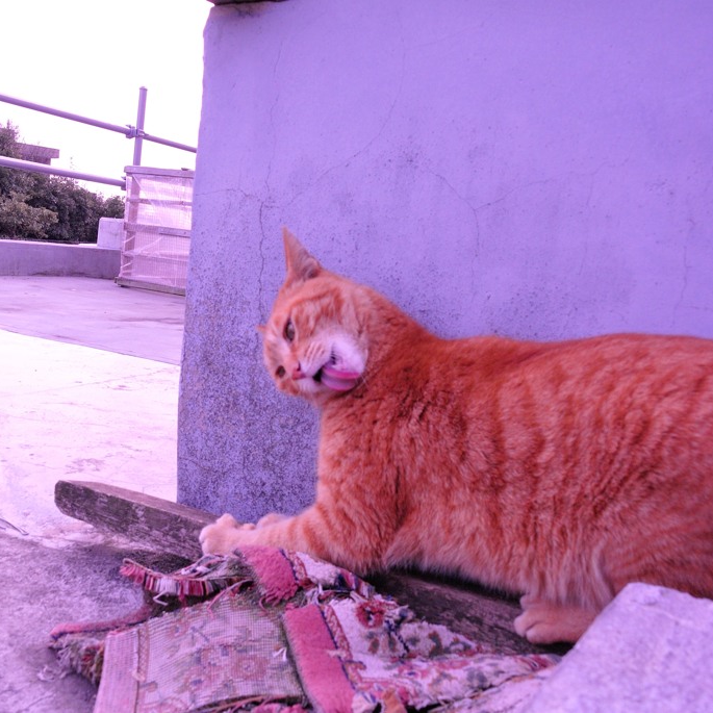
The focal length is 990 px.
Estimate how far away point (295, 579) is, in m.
0.70
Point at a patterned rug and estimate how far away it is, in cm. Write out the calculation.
Pixel: (282, 644)
Edge pixels: (52, 632), (555, 662)
Size in pixels = √((555 - 52)² + (662 - 632)²) = 504 px
Real size ≈ 34.1 cm
Depth = focal length × real size / size in pixels = 990 × 34.1 / 504 = 67.0 cm
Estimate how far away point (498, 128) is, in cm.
75.7
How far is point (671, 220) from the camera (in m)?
0.70
